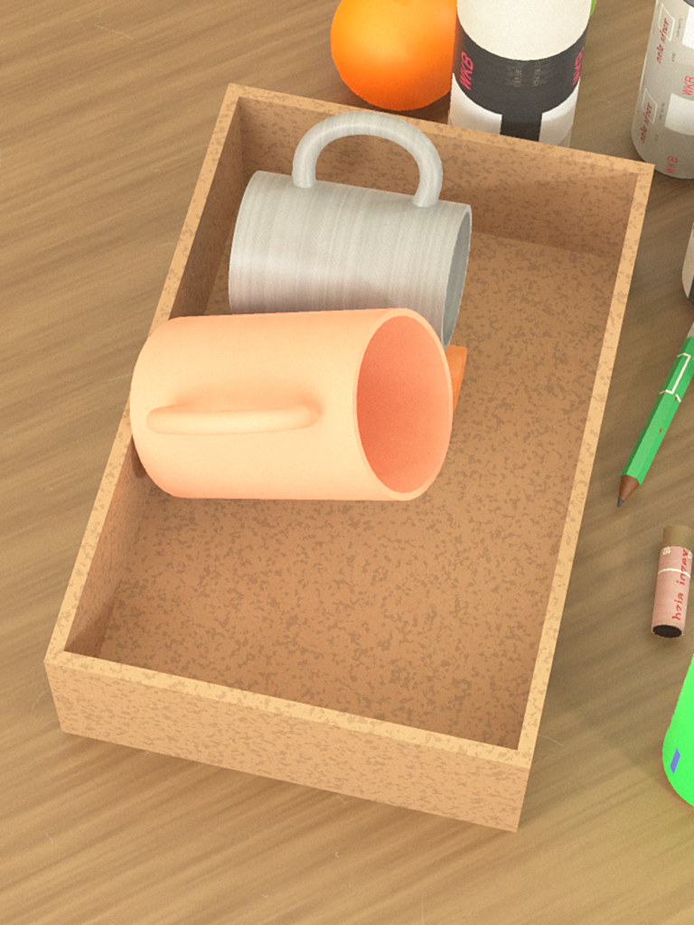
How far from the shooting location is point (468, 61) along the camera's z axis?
1.06 metres

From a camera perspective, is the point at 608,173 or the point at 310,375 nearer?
the point at 310,375

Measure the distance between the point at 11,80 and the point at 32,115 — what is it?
0.03m

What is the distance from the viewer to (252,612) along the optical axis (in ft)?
3.38

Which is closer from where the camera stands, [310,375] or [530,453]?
[310,375]

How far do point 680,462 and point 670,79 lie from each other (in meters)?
0.18

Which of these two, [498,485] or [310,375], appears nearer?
[310,375]

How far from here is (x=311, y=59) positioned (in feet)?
3.87

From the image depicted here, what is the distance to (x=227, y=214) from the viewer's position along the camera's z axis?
3.640ft

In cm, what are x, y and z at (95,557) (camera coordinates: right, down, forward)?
(-10.5, 4.0, 96.7)

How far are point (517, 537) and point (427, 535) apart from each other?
0.04m

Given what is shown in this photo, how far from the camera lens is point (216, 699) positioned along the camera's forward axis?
3.059 feet

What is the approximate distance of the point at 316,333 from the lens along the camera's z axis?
0.95 m

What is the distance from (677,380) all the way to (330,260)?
7.39 inches

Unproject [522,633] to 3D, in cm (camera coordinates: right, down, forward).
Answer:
(7.8, 7.6, 102.6)

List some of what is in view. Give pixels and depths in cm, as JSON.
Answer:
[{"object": "mug", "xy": [294, 406], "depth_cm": 92.6}]

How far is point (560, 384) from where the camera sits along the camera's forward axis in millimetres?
1087

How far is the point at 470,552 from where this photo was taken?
1.04 metres
